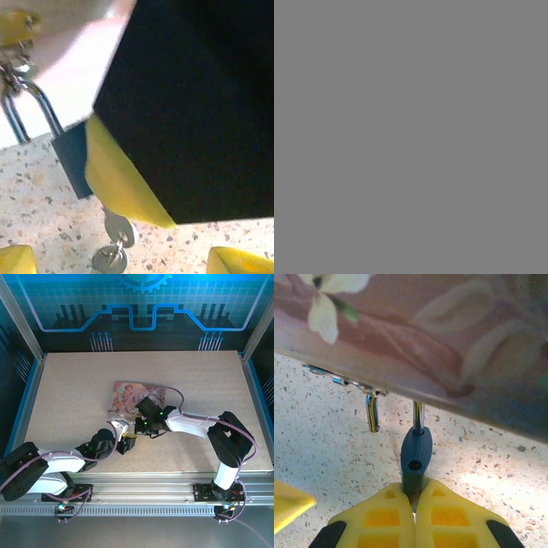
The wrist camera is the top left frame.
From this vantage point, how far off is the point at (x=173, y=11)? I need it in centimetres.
Around 7.7 centimetres.
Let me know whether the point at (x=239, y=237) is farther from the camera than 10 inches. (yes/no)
No.
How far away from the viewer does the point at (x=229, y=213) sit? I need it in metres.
Around 0.082 metres.
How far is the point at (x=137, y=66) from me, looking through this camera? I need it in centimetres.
Around 8.4 centimetres.
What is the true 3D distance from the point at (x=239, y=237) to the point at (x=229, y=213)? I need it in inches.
Around 4.2 inches.
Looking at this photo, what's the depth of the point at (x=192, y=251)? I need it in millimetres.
Around 169 millimetres.
